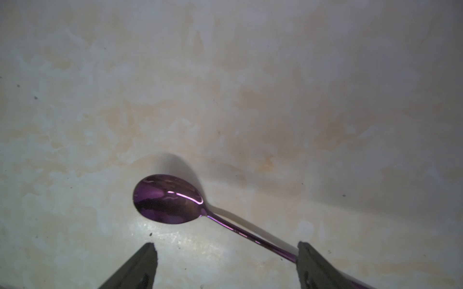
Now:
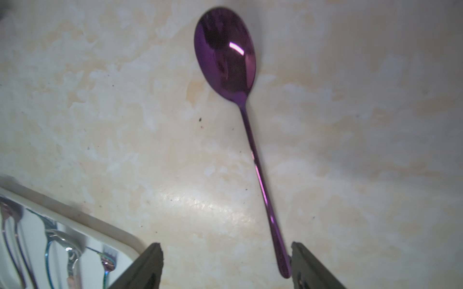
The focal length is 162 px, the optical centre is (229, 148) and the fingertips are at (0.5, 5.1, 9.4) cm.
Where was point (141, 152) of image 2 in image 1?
[91, 251]
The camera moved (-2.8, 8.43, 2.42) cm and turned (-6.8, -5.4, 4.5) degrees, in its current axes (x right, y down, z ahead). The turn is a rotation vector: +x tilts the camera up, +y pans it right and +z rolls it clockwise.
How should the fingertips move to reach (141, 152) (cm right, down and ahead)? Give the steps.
Match in image 1: (91, 251)
Lens distortion: small, but non-square pixels can throw off triangulation
Depth ≈ 16.6 cm
Right of the camera = (x - centre x) × depth / focal length = (141 - 229) × 16.6 / 162 = -9.0 cm
Down from the camera = (y - centre y) × depth / focal length = (152 - 148) × 16.6 / 162 = 0.4 cm
From the fingertips = (right, down, depth) - fingertips = (-9.0, 0.4, 16.6) - (0.5, 5.1, 9.4) = (-9.5, -4.7, 7.2) cm
Is that point where the fingertips would close? no
